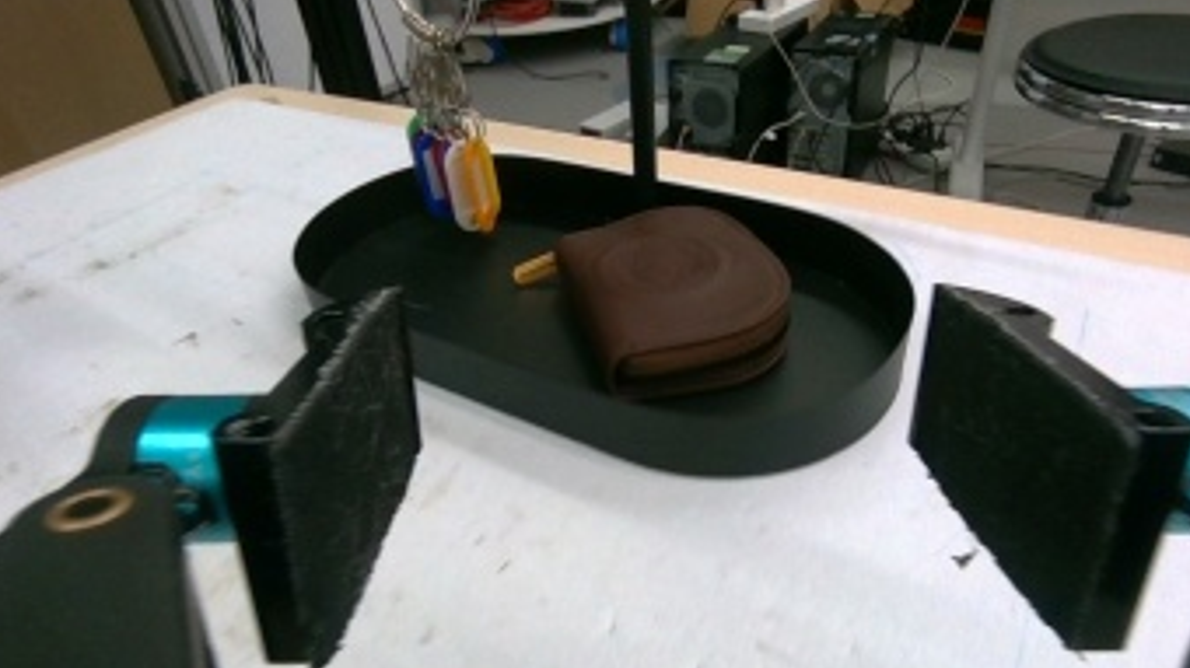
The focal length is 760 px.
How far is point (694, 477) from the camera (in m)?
0.269
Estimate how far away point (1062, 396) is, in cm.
8.4
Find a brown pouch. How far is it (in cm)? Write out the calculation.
Pixel: (673, 281)
Edge pixels: (587, 328), (785, 269)
Size in pixels = sqrt((785 - 587)**2 + (328 - 269)**2) = 207 px
Physical size ~ 8.4 cm
Distance = focal length * physical size / size in pixels = 760 * 8.4 / 207 = 30.8 cm
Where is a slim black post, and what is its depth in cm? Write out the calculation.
Pixel: (341, 50)
Edge pixels: (308, 37), (361, 21)
Size in pixels = sqrt((361 - 308)**2 + (37 - 21)**2) = 55 px
Physical size ~ 10.2 cm
Distance = focal length * physical size / size in pixels = 760 * 10.2 / 55 = 140.9 cm
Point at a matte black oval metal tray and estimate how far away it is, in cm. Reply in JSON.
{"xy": [495, 334], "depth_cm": 34.8}
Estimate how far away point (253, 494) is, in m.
0.073
